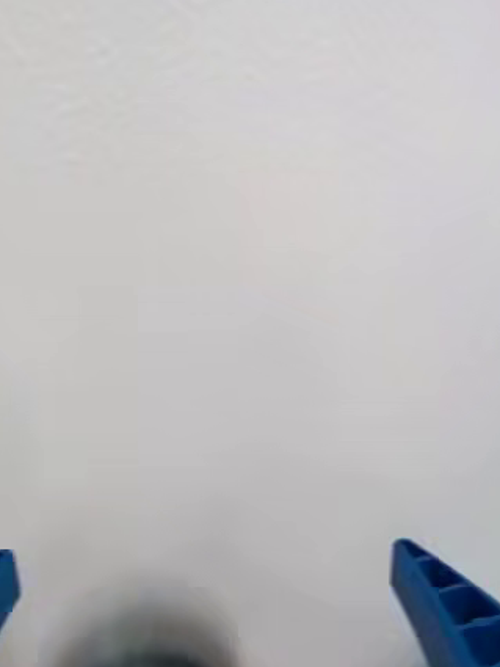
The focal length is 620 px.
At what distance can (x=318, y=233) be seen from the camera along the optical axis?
247 mm

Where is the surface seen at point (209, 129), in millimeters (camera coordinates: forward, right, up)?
(224, -15, 72)

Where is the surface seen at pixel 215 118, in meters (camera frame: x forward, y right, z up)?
(0.224, -0.012, 0.075)

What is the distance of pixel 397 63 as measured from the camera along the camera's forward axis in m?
0.249

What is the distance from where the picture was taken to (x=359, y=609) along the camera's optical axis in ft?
0.923

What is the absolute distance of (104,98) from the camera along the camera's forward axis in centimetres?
20.8

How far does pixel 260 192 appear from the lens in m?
0.235

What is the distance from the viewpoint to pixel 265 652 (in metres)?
0.263

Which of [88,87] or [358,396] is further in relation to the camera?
[358,396]

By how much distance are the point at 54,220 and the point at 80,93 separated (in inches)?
1.64

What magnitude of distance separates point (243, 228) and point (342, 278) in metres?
0.047

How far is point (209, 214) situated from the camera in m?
0.229

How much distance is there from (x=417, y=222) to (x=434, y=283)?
0.027 metres

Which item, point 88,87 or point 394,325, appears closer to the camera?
point 88,87

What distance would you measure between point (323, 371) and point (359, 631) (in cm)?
13.0

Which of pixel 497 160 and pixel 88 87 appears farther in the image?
pixel 497 160

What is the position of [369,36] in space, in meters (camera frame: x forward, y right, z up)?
(0.243, 0.044, 0.110)

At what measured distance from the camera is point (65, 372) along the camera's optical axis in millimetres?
214

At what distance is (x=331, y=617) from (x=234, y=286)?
0.159m

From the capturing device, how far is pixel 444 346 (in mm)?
277

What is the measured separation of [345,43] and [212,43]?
5.3 centimetres
